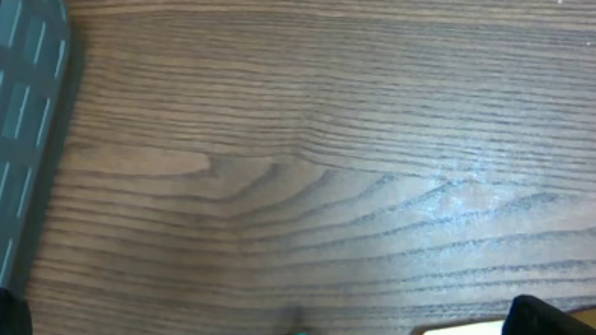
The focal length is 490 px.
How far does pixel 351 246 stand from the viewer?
27.0 centimetres

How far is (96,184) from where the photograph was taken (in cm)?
28.0

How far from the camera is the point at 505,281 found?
10.38 inches

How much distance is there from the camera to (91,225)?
0.911 ft

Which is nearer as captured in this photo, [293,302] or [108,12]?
[293,302]

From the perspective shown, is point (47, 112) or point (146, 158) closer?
point (47, 112)

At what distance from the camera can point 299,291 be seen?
0.268m

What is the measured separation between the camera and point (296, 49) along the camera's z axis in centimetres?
28.5

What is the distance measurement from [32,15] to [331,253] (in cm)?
18.8

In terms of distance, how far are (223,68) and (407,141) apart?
0.370ft

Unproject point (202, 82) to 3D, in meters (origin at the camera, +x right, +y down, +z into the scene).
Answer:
(-0.057, -0.050, 0.285)

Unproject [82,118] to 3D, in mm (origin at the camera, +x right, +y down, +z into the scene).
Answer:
(-130, -29, 286)

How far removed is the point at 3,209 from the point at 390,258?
19.2 cm

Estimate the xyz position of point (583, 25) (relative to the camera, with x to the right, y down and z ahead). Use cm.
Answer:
(15.7, -7.9, 27.8)

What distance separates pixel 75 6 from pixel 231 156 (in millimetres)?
141

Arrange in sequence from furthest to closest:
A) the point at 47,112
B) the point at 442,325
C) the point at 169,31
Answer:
the point at 169,31 > the point at 442,325 > the point at 47,112

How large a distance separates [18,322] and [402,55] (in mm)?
239

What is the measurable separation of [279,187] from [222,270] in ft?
0.182

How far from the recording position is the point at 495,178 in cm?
27.0

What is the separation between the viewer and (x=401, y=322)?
0.865 feet

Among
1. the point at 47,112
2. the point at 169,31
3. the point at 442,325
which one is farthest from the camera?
the point at 169,31

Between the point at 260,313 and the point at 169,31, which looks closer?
the point at 260,313

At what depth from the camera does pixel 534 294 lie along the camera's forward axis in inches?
10.32
